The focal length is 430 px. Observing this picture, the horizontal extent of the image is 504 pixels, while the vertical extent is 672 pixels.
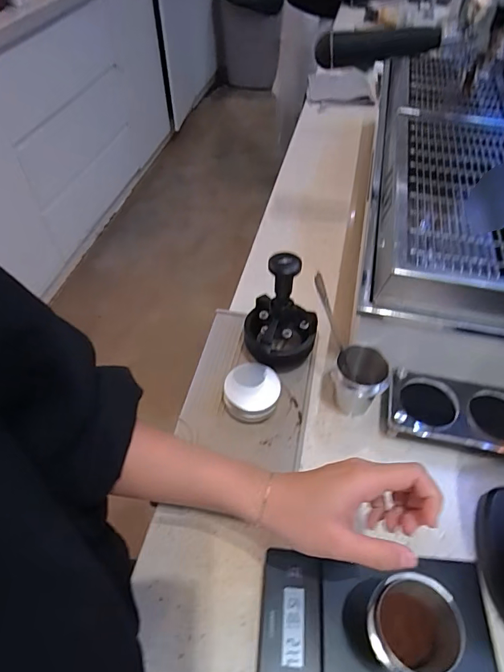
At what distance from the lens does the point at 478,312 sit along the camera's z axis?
0.437m

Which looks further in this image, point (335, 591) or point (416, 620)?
point (335, 591)

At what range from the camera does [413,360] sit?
48.0cm

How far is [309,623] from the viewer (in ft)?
1.157

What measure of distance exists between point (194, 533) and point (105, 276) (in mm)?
1609

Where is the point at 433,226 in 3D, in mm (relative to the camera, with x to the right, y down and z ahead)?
(195, -116, 459)

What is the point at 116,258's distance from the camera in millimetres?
1856

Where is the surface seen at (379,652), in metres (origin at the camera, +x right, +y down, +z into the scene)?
(0.087, 0.217, 0.285)

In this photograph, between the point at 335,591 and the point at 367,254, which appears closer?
the point at 335,591

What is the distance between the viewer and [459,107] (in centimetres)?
62.9

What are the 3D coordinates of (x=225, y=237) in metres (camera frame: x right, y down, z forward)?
(-0.110, -0.418, 1.869)

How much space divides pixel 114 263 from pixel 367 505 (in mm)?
1724

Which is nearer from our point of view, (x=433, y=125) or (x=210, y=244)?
(x=433, y=125)

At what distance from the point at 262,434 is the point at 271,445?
0.016 m

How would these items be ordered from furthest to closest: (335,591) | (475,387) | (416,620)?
(475,387) > (335,591) > (416,620)

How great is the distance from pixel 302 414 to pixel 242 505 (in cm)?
20.0

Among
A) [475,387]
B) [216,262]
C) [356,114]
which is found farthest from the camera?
[216,262]

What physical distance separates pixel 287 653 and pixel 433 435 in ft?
0.813

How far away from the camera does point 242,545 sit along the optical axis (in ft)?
1.336

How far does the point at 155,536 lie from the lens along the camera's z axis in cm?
40.9

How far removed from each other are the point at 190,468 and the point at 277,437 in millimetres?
181

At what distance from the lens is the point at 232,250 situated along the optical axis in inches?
70.56

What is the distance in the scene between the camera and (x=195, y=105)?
2529 millimetres
